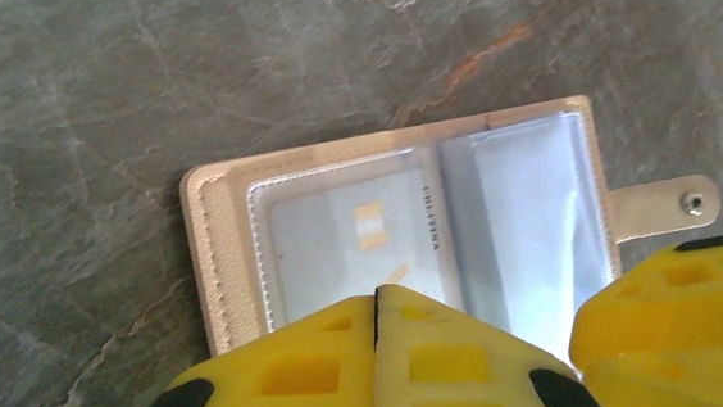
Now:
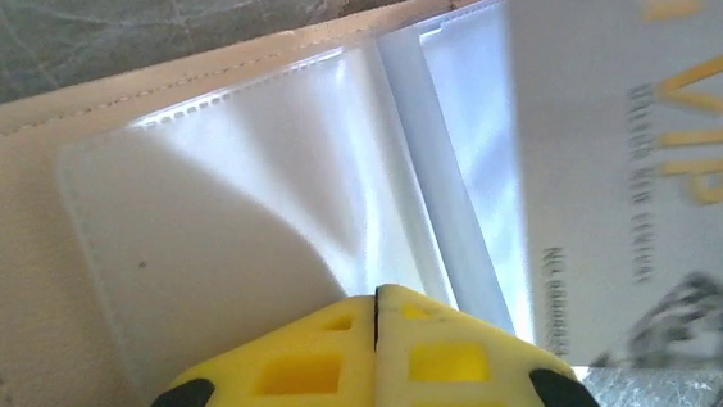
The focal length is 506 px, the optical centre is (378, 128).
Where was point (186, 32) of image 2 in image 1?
[315, 131]
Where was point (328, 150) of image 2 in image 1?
[394, 217]
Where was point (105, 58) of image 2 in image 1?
[270, 146]
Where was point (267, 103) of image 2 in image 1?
[359, 181]
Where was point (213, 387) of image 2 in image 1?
on the gripper
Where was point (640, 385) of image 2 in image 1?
out of view
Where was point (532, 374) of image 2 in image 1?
on the gripper
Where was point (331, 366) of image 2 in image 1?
on the gripper
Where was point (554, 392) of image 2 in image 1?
on the gripper
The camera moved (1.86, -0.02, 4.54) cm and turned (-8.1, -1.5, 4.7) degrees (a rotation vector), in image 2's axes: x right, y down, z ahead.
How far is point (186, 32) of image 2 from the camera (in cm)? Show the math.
In image 1: (315, 131)
Lens distortion: small
Corrected for the turn = (315, 131) rotated by (8.1, 1.5, -4.7) degrees = (325, 64)
Disparity in x = 325 - 186 = 139 px
Pixels from centre = 325 - 378 = -53 px
Depth = (focal length * move right - pixels from centre * move ahead) / disparity = (506 * 1.86 - (-53) * 4.54) / 139 = (941.16 - (-240.62)) / 139 = 1181.78 / 139 = 8.5 cm
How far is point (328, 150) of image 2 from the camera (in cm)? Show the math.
In image 1: (394, 217)
Lens distortion: small
Corrected for the turn = (394, 217) rotated by (8.1, 1.5, -4.7) degrees = (411, 143)
Disparity in x = 411 - 328 = 83 px
Pixels from centre = 411 - 378 = 33 px
Depth = (focal length * move right - pixels from centre * move ahead) / disparity = (506 * 1.86 - 33 * 4.54) / 83 = (941.16 - 149.82) / 83 = 791.34 / 83 = 9.5 cm
